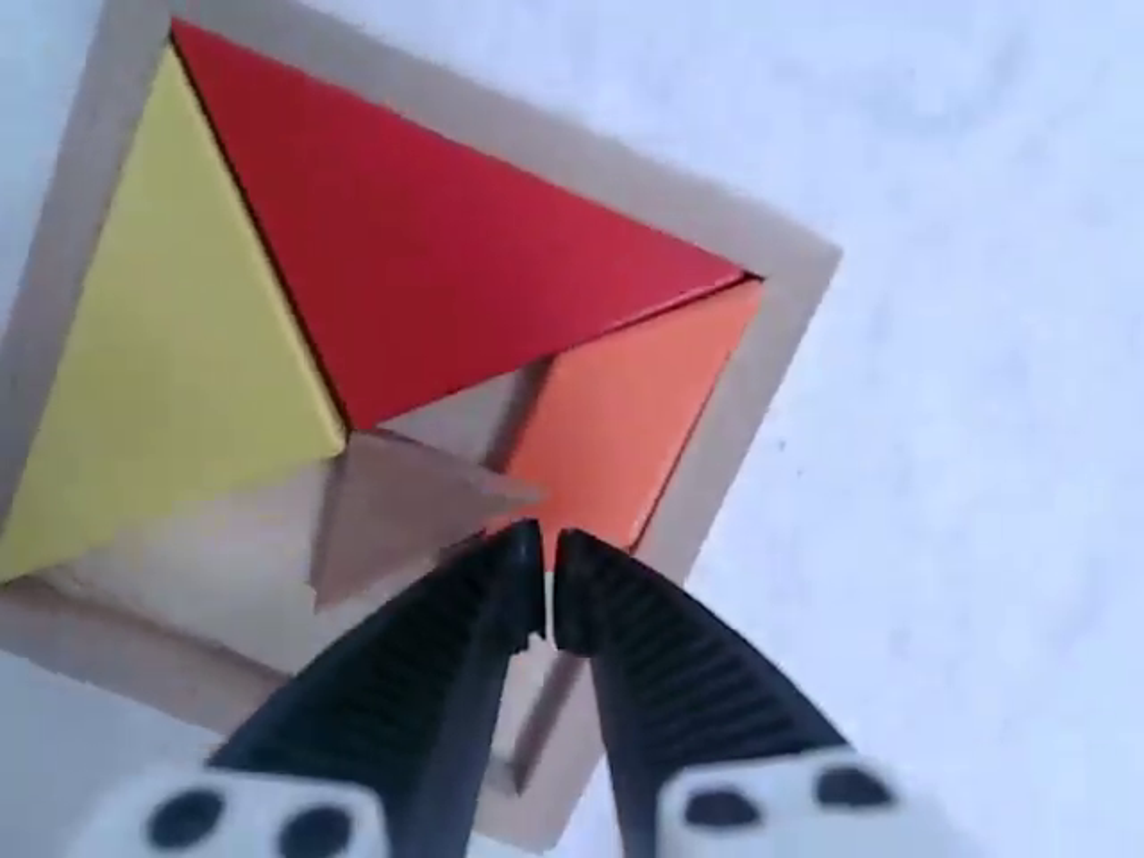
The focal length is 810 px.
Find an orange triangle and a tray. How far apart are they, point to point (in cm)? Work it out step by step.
Orange triangle: at (628, 419), depth: about 14.2 cm
Tray: at (790, 308), depth: about 13.8 cm
Gap across the image: about 3.3 cm
Depth gap = 14.2 - 13.8 = 0.4 cm
Straight-line distance = sqrt(gap across the image^2 + depth gap^2) = sqrt(3.3^2 + 0.4^2) = 3.3 cm
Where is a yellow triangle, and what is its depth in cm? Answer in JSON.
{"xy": [161, 342], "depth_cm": 14.0}
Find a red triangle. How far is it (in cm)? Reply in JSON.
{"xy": [445, 269], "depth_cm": 13.7}
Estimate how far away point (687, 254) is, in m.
0.136
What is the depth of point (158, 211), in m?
0.136
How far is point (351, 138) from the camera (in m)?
0.133
